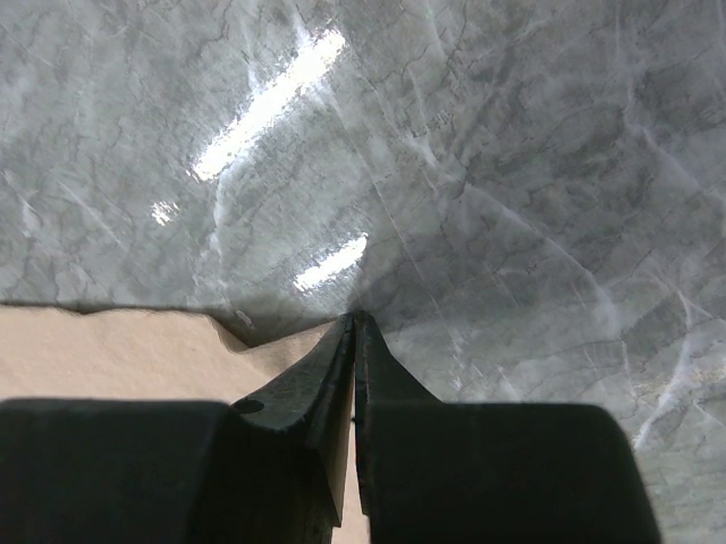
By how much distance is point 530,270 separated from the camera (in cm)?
12.5

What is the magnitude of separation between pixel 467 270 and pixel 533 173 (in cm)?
3.3

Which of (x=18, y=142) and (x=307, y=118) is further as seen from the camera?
(x=18, y=142)

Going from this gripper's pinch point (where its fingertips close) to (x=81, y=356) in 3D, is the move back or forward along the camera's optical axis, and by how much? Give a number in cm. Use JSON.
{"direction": "forward", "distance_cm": 5.3}

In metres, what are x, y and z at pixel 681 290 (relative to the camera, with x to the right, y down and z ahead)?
(0.083, 0.006, 0.118)

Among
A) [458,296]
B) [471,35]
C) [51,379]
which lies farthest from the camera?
[51,379]

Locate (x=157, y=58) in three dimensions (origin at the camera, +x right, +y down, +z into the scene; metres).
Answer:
(-0.056, -0.055, 0.114)

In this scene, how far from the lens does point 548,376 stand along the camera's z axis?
0.146 m

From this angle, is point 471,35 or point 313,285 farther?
point 313,285

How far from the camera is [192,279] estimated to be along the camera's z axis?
0.158 meters

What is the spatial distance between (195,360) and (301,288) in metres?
0.068

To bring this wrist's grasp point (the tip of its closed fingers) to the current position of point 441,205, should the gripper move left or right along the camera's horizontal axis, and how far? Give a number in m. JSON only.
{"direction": "right", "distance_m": 0.024}

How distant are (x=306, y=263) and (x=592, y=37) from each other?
9.5cm

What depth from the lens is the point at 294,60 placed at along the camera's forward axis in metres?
0.107

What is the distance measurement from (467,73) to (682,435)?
0.454 feet

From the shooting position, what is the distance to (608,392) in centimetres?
14.4

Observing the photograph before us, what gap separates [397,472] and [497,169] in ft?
0.311

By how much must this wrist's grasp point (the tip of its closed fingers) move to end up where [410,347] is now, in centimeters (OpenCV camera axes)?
(1.8, 0.8, 0.3)

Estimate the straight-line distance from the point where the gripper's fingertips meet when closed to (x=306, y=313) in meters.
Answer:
0.018

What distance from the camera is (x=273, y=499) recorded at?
49mm

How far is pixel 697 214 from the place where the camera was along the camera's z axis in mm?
107

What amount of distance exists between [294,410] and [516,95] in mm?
82

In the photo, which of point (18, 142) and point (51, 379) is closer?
point (18, 142)

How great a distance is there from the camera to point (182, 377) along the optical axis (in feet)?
0.633

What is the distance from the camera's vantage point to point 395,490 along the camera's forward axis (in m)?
0.030

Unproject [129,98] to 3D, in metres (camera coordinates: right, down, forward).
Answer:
(-0.067, -0.048, 0.123)

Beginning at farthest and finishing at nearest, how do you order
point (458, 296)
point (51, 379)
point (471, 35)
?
point (51, 379) > point (458, 296) > point (471, 35)
